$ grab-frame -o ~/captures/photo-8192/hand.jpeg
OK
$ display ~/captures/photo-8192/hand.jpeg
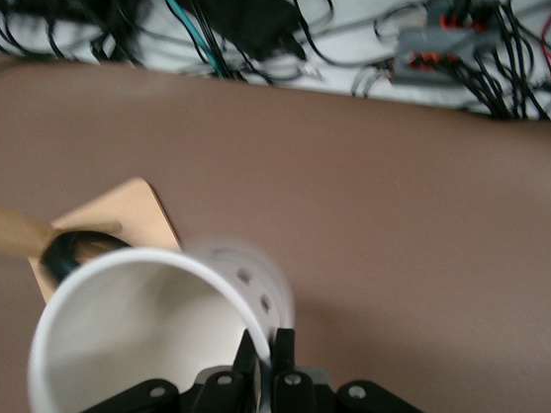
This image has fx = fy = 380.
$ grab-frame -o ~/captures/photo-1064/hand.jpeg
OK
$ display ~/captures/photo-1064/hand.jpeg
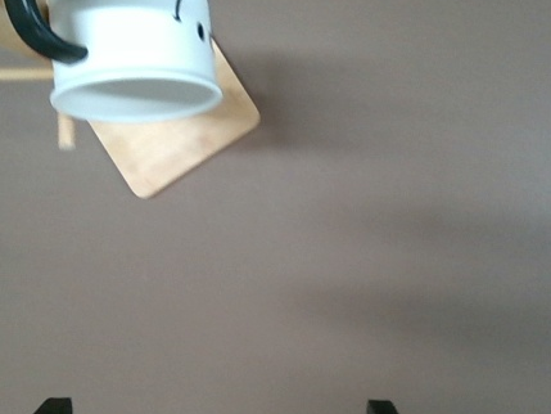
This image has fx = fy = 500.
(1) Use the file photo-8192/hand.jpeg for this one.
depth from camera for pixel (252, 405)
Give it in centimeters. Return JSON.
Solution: {"estimate_cm": 12.4}
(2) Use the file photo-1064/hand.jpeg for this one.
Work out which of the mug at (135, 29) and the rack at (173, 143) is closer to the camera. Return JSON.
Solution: {"estimate": "mug"}
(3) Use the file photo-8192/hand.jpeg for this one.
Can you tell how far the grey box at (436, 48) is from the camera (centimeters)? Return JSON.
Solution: {"estimate_cm": 45.6}
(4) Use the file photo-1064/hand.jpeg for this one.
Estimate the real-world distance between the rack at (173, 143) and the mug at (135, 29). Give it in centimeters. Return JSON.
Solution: {"estimate_cm": 29.2}
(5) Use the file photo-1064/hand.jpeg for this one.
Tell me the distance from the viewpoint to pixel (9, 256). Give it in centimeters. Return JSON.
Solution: {"estimate_cm": 56.5}
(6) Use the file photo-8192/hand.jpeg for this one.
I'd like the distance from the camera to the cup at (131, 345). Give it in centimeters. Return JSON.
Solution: {"estimate_cm": 19.0}
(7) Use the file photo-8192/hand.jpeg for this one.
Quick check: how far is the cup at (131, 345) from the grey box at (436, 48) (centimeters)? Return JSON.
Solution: {"estimate_cm": 45.6}
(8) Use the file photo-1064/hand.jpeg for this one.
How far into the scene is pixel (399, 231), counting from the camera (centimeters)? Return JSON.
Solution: {"estimate_cm": 53.2}
